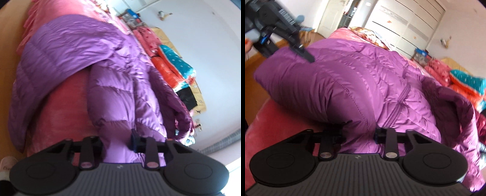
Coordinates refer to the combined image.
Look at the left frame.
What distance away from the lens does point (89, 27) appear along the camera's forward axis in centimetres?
20.7

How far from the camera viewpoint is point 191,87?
62.46 inches

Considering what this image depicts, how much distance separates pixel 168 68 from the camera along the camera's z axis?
136.5cm

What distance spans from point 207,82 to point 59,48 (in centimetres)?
215.1

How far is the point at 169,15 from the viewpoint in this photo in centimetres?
167.9

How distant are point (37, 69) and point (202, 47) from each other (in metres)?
2.359

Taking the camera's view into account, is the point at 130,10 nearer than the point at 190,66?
No

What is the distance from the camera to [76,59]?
0.165 m

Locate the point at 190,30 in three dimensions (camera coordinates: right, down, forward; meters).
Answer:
(1.398, -1.475, 1.519)

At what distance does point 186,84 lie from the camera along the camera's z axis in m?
1.409

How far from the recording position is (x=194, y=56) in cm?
158.2

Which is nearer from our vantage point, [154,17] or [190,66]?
[190,66]

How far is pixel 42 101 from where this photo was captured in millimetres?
157

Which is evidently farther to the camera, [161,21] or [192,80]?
[161,21]

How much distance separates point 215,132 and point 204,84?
88.9 cm

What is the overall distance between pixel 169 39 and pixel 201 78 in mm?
958

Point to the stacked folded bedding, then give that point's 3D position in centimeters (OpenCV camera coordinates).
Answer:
(173, 66), at (69.8, -51.2, 128.5)

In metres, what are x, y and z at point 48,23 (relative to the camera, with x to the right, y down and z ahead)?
(-0.163, -0.190, 0.169)

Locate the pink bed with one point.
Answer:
[63, 108]
